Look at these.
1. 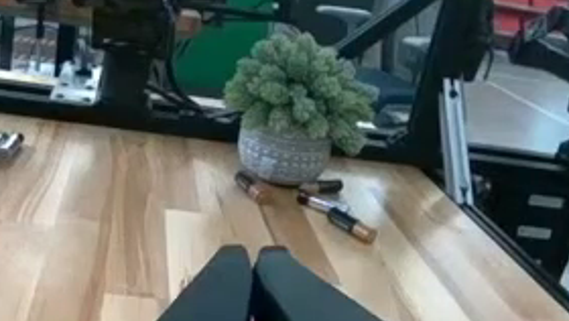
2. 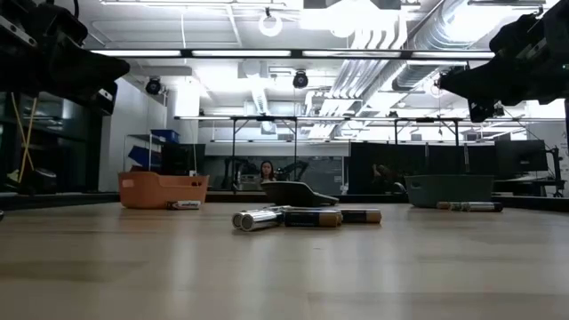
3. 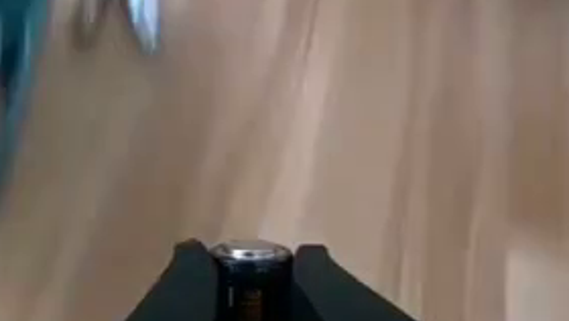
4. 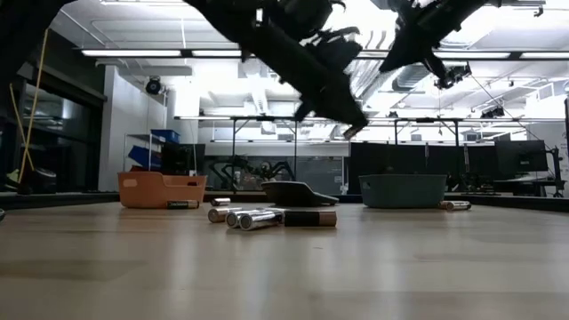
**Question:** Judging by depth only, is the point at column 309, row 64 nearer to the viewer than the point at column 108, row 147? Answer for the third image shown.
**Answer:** No

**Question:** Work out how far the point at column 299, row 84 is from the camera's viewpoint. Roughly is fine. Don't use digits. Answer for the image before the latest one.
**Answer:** Three hundred eleven millimetres

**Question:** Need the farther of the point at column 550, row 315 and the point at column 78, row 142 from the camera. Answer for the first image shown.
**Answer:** The point at column 78, row 142

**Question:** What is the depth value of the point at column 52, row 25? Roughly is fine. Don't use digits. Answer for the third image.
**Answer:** Two hundred ninety-two millimetres

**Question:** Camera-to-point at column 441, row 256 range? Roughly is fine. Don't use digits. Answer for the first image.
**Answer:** Six hundred four millimetres

